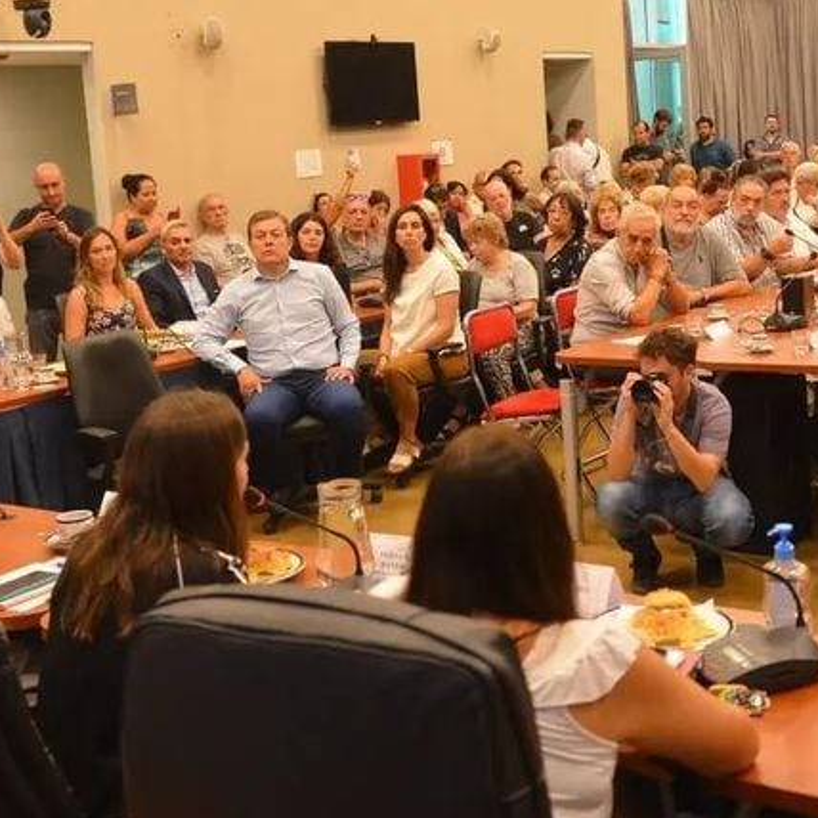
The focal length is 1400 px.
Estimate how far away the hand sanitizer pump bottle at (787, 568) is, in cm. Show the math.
Edges: (787, 522), (787, 626)
True span ≈ 18.5 cm
Span in the image = 626 - 522 = 104 px
Depth = focal length * true span / span in the image = 1400 * 18.5 / 104 = 249.0 cm
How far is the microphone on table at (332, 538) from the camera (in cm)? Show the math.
Edges: (249, 547), (370, 547)
True span ≈ 25.1 cm
Span in the image = 370 - 249 = 121 px
Depth = focal length * true span / span in the image = 1400 * 25.1 / 121 = 290.4 cm
